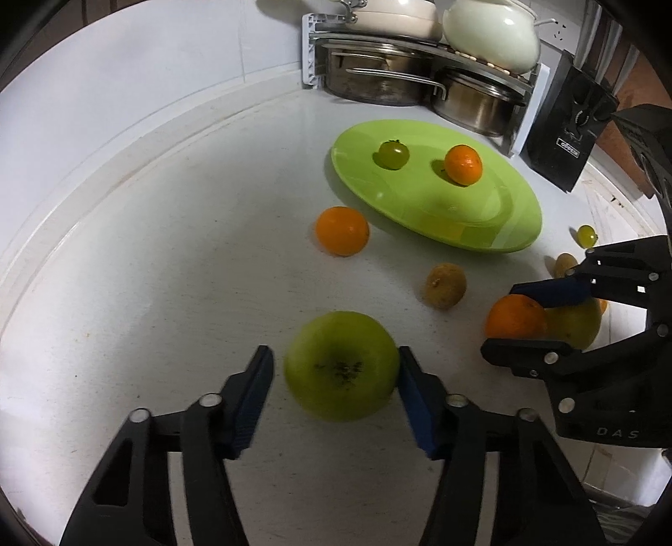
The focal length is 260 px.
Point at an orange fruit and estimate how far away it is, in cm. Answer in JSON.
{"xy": [341, 228], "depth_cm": 15.6}
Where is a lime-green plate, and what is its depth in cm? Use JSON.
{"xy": [495, 215], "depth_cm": 20.0}
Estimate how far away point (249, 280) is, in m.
0.163
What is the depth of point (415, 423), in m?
0.079
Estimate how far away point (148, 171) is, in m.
0.248
